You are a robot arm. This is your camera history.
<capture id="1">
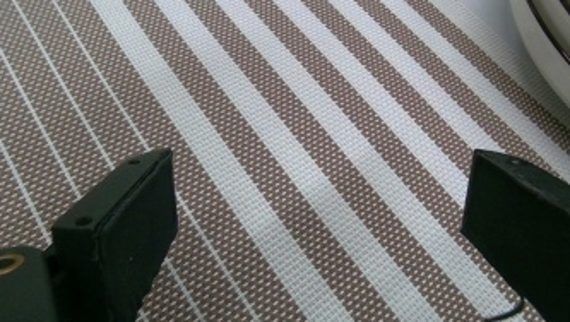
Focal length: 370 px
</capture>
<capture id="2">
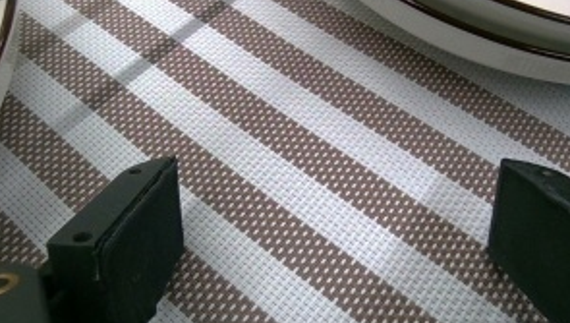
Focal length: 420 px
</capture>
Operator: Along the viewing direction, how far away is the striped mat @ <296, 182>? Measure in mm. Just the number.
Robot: 110
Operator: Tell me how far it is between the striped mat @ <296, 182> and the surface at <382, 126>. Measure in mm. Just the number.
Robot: 30
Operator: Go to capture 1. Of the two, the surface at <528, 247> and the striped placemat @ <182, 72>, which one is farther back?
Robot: striped placemat @ <182, 72>
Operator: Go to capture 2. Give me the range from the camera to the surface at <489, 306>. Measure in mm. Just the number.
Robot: 94
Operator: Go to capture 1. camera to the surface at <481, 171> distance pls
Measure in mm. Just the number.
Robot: 85
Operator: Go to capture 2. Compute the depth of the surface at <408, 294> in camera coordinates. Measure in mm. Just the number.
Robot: 96
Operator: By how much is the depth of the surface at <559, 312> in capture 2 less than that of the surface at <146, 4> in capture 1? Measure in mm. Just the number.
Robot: 87
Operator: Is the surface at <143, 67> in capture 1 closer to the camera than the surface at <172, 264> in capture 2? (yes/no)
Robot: No.
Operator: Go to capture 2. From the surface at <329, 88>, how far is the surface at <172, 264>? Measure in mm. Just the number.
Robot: 68
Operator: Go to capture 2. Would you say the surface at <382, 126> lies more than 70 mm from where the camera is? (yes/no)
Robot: Yes.
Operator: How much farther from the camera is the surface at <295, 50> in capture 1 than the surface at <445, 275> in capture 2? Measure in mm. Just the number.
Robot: 55
